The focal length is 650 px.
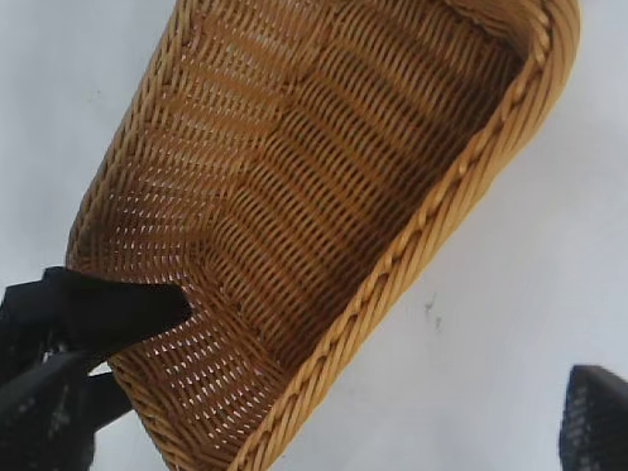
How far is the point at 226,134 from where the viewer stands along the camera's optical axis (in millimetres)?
381

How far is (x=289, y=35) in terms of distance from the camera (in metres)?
0.359

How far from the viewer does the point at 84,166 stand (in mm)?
512

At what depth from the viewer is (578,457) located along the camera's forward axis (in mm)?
113

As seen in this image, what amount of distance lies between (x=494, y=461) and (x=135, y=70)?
352mm

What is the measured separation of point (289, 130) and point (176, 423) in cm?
17.6

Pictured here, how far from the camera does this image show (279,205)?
0.388 meters

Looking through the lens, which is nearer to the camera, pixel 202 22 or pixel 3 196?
pixel 202 22

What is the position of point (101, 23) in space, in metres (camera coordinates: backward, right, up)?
(-0.492, -0.159, 0.160)

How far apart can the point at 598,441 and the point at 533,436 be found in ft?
0.680

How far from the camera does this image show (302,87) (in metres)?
0.373

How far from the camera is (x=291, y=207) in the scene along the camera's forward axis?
0.383 metres

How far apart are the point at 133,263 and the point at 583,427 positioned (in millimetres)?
323

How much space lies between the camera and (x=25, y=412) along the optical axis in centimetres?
9.6

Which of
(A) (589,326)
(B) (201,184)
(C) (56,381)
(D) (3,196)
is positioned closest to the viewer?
(C) (56,381)

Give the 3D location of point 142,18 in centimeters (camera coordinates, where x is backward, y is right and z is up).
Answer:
(-46.3, -12.2, 15.4)

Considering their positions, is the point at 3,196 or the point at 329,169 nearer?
the point at 329,169

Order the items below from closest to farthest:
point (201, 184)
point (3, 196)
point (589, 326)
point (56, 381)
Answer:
1. point (56, 381)
2. point (589, 326)
3. point (201, 184)
4. point (3, 196)

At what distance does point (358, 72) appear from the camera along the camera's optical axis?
1.147 feet

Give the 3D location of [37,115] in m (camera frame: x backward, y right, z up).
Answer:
(-0.551, -0.232, 0.101)

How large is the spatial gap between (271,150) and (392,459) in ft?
0.625
